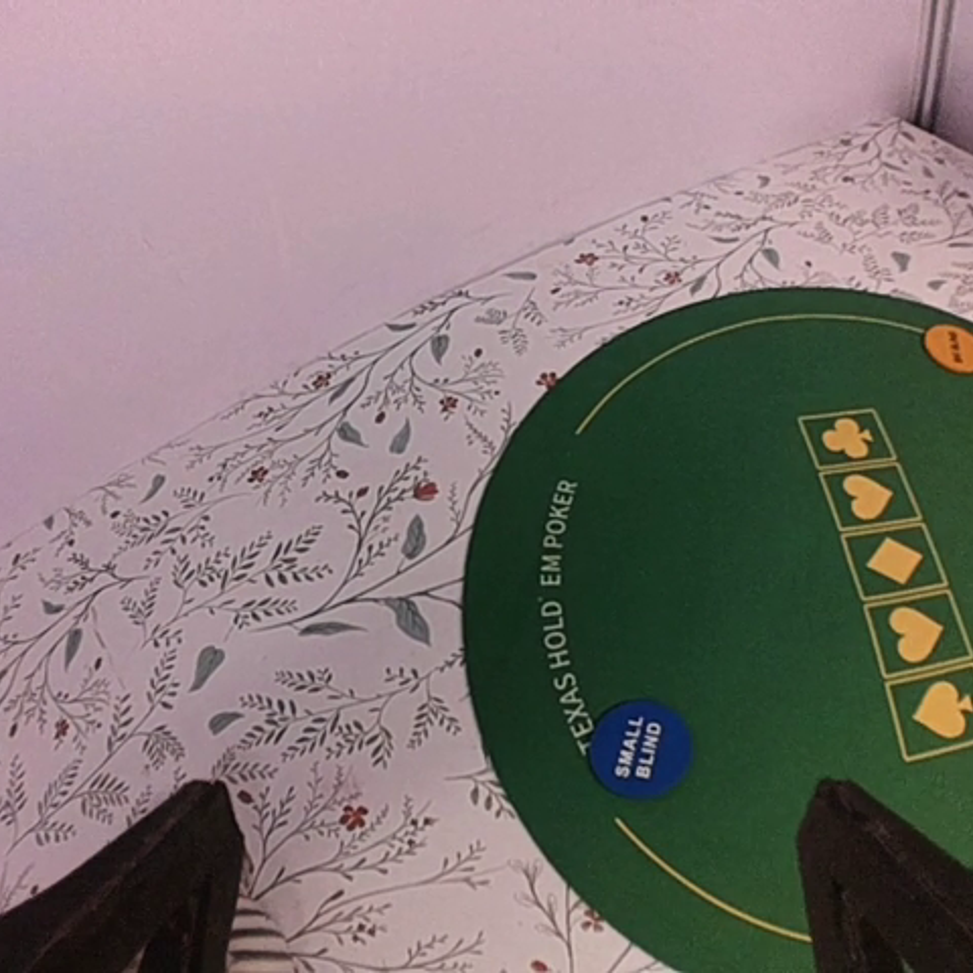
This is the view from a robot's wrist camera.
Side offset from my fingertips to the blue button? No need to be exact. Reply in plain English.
Best guess: 58 mm right.
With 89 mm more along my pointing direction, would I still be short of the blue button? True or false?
true
